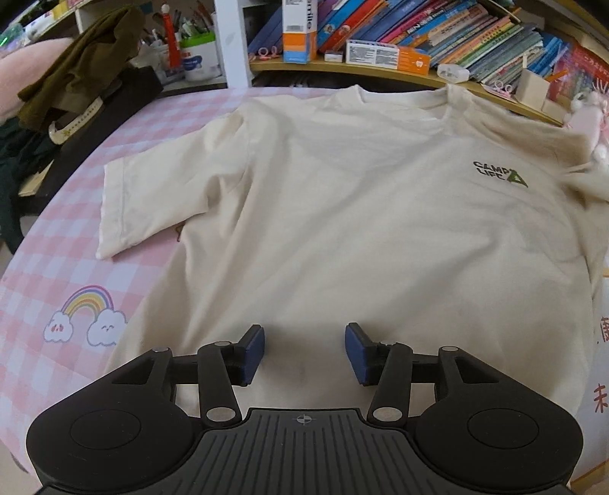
is pixel (324, 285) closer than 240 mm to the camera
(A) Yes
(B) No
(A) Yes
Pixel (324, 285) is how far from pixel (387, 258)?
(A) 30 mm
(B) 19 mm
(C) 47 mm
(D) 12 mm
(C) 47 mm
Pixel (387, 258) vs pixel (300, 392): is the first one nearer the camera?
(A) No
(B) Yes
(A) No
Need depth of pixel (375, 239) from the camera.
(A) 91 mm
(B) 301 mm
(C) 136 mm
(D) 202 mm
(D) 202 mm
Could you figure out which of pixel (510, 217) and pixel (161, 312) is farther away?
(A) pixel (510, 217)
(B) pixel (161, 312)
(A) pixel (510, 217)
If I'm looking through this camera, how far away is pixel (267, 250)?
(A) 204 mm
(B) 384 mm
(A) 204 mm
